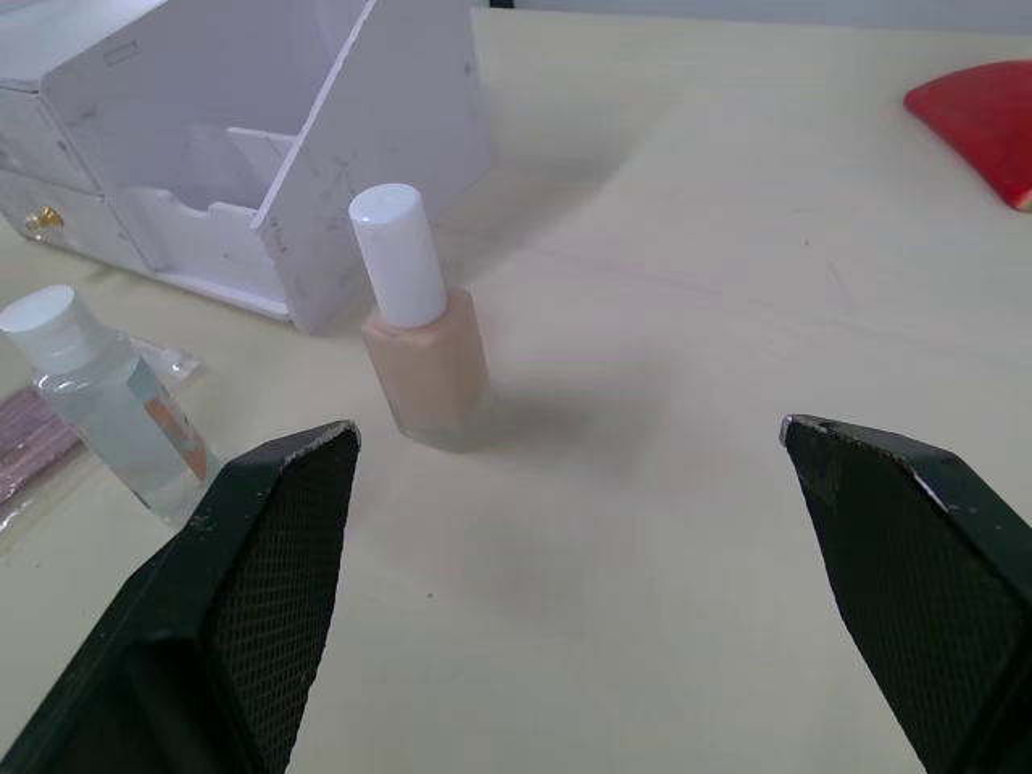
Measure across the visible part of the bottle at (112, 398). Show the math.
True span ≈ 3.1 cm
Edge pixels: (77, 432), (147, 366)
Apparent span = √((147 - 77)² + (432 - 366)²) = 96 px
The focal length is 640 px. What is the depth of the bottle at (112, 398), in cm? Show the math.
Depth = focal length × true span / apparent span = 640 × 3.1 / 96 = 20.7 cm
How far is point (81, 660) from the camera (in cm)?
5.5
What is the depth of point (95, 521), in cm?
25.6
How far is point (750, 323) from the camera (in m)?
0.289
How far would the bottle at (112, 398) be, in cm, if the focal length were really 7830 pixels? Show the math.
Depth = focal length × true span / apparent span = 7830 × 3.1 / 96 = 252.8 cm
